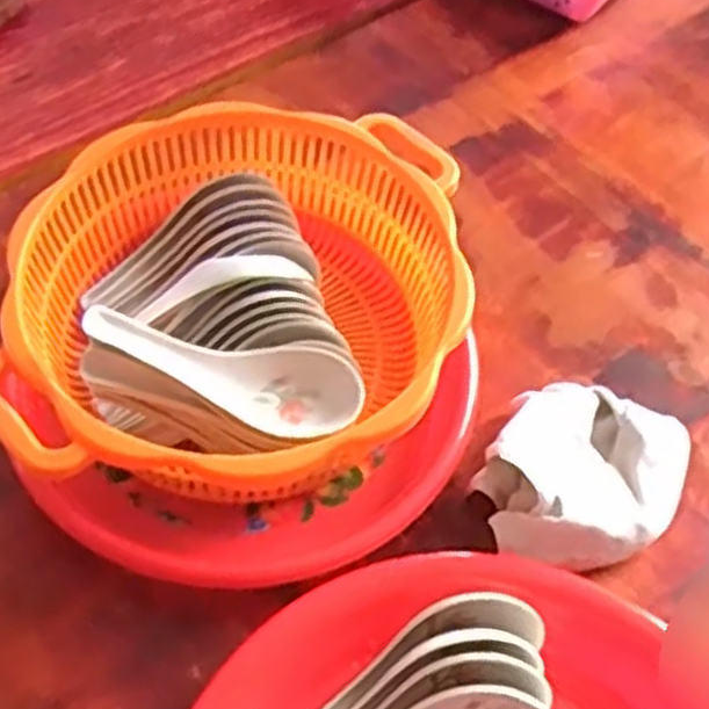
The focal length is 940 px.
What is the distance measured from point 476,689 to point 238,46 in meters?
0.476

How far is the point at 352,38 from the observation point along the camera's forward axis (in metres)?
0.689

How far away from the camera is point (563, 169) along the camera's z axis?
0.616m

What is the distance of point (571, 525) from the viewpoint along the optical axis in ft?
1.465

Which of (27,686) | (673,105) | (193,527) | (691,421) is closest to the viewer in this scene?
(27,686)

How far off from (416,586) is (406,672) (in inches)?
1.75

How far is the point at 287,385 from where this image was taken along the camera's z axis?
446 mm

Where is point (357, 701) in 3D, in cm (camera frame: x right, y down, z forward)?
(0.1, 14.1, 40.0)

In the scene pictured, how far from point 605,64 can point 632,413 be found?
318 millimetres

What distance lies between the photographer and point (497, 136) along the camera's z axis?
0.633 m

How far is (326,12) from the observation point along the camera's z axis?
0.707m

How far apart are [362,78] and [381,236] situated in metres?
0.207

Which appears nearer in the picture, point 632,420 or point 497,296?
point 632,420

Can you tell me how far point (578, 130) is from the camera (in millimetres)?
643

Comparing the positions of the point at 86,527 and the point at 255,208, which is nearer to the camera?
the point at 86,527

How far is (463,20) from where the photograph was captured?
0.715 m

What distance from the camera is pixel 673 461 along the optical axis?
0.475 meters

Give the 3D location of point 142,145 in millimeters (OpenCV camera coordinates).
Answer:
(-117, -115, 503)

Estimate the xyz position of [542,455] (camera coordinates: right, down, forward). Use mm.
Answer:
(88, 47, 455)

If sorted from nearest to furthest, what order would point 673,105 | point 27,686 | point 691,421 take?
point 27,686 < point 691,421 < point 673,105

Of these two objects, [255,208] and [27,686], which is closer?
[27,686]

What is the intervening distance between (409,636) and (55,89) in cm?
45.0

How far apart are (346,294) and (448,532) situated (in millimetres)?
146
